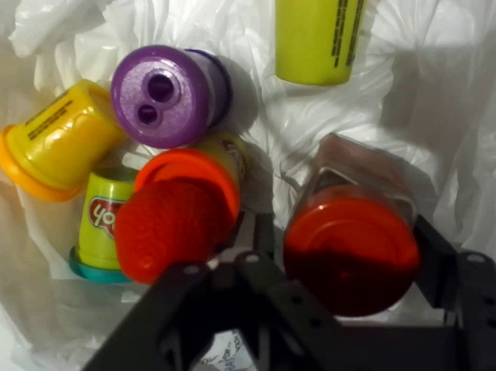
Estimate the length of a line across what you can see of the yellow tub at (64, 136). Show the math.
Real size ~ 4.1 cm
Edge pixels: (41, 111), (85, 180)
Size in the image = sqrt((85 - 41)**2 + (180 - 111)**2) = 82 px
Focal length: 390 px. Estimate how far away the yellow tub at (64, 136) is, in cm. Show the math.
Distance = focal length * real size / size in the image = 390 * 4.1 / 82 = 19.5 cm
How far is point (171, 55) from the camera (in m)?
0.161
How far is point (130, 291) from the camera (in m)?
0.218
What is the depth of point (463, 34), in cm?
17.8
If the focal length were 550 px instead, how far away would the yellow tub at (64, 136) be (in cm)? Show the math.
Distance = focal length * real size / size in the image = 550 * 4.1 / 82 = 27.5 cm
